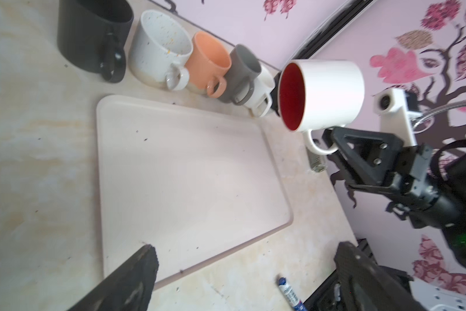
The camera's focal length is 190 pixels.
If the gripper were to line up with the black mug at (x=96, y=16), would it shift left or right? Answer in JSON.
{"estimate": "left"}
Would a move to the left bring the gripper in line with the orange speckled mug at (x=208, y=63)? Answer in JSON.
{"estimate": true}
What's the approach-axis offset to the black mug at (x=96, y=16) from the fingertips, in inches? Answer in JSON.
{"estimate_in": 9.2}
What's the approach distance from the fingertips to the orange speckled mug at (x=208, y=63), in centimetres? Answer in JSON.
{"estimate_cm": 34.6}
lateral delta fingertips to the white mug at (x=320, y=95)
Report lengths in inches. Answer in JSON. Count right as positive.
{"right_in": 3.4}
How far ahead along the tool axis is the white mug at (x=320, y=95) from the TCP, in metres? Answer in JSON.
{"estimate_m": 0.158}
